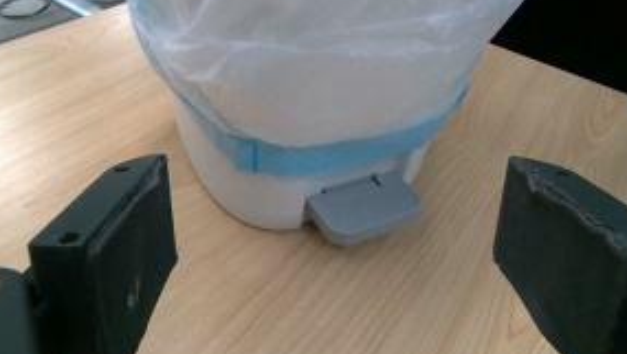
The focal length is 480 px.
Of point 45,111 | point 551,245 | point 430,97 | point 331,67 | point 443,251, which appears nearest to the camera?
point 551,245

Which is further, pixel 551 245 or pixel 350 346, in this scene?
pixel 350 346

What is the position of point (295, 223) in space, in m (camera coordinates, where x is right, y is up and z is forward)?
(-0.012, -0.030, 0.310)

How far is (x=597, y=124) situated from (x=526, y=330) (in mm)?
267

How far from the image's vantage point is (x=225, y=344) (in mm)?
252

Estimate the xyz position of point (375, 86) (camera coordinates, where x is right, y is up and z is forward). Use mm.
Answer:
(27, 39, 211)

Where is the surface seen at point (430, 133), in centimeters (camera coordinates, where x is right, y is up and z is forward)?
(7.0, 2.6, 29.1)

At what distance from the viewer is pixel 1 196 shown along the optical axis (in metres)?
0.31

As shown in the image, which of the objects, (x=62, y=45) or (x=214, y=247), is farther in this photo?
(x=62, y=45)

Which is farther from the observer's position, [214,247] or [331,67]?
[214,247]

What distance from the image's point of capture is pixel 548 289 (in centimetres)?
9.0

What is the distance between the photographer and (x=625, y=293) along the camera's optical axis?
2.86 inches

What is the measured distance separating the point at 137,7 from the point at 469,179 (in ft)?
0.86

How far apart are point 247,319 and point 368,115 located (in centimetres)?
13.1

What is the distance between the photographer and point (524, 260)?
0.321ft

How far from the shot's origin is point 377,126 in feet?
0.80

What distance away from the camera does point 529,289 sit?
97 millimetres

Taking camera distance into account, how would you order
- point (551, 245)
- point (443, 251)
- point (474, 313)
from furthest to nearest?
point (443, 251)
point (474, 313)
point (551, 245)

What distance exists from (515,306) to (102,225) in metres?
0.27

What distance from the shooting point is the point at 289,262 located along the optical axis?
0.973 feet

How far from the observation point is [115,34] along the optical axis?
49.5 centimetres

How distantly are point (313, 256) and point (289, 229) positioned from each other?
27mm

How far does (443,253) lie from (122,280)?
0.27 meters
